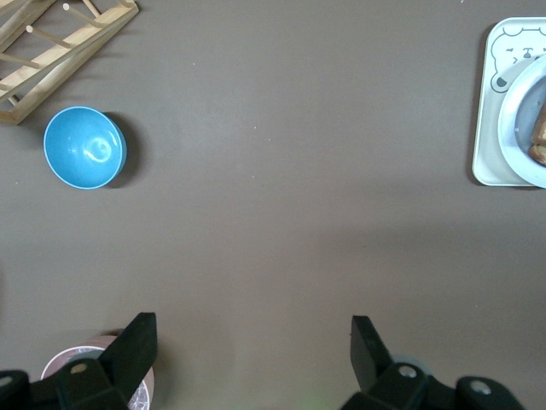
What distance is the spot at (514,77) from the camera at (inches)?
approximately 21.5 in

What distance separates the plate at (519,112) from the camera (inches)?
approximately 21.0 in

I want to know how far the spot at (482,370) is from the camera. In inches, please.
approximately 25.0 in

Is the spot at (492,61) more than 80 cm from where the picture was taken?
no

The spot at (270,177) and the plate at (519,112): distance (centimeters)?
approximately 42.2 cm

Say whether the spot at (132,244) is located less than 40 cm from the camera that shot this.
no

